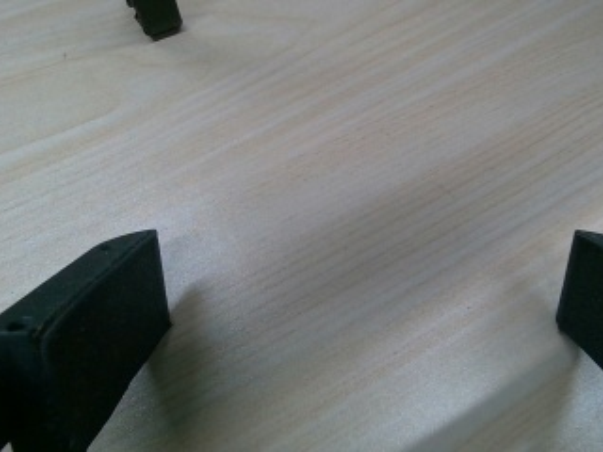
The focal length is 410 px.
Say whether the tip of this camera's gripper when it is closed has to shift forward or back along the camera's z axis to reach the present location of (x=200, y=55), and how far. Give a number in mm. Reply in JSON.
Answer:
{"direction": "forward", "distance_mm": 28}

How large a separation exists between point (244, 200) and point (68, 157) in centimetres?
5.5

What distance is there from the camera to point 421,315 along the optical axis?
99 mm

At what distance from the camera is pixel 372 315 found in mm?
100

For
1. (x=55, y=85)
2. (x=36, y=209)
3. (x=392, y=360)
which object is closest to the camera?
(x=392, y=360)

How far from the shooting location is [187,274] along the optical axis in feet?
0.352

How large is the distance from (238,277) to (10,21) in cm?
13.2

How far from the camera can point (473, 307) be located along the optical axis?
9.9 cm

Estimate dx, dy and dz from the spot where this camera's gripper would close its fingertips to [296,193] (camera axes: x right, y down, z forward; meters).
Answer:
(-0.018, -0.017, 0.003)

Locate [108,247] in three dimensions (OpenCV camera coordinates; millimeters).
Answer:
(-36, 4, 79)

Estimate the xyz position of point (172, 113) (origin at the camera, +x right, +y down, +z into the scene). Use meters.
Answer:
(-0.040, -0.035, 0.130)

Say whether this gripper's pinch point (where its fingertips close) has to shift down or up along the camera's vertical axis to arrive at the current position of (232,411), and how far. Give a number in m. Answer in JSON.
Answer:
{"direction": "down", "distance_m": 0.034}

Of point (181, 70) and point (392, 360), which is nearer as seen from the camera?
point (392, 360)

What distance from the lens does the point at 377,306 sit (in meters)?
0.101

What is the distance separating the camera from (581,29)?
0.138m

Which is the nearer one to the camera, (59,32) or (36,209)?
(36,209)

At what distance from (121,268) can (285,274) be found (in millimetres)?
43

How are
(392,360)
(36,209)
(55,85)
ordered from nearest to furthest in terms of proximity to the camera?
(392,360), (36,209), (55,85)

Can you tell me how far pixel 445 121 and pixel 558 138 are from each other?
0.113 ft

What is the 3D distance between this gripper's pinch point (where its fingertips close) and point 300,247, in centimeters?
1.7

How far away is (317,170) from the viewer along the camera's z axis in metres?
0.119

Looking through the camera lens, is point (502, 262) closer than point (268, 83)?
Yes

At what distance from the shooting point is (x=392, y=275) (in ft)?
0.341

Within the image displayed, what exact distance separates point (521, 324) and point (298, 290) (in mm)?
55

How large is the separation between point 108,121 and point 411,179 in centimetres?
9.5

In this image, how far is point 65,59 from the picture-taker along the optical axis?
0.470ft

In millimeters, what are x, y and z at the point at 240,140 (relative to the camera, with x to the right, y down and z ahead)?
(-18, -26, 125)
